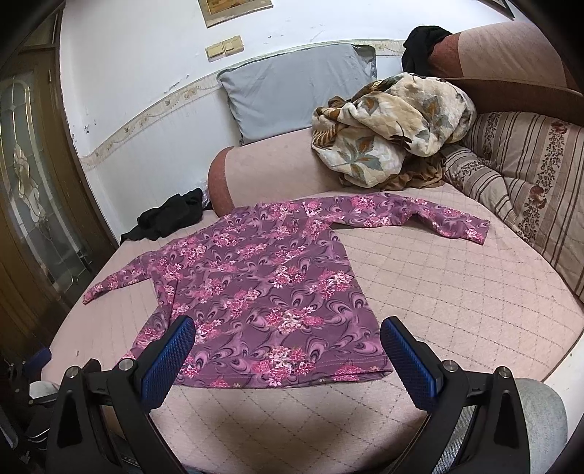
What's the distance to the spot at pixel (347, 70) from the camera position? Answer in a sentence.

It's 70.5 cm away.

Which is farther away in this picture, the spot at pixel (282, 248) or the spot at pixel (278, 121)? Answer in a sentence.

The spot at pixel (278, 121) is farther.

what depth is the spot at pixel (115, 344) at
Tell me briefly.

Roughly 33.3 cm from the viewpoint.

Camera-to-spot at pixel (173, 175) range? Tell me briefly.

102.8 cm, roughly.

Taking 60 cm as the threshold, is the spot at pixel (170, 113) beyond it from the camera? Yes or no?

Yes.

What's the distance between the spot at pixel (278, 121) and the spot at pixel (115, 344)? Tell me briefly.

~92.3 cm

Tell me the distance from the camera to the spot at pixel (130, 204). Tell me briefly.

Somewhere near 111.6 cm.

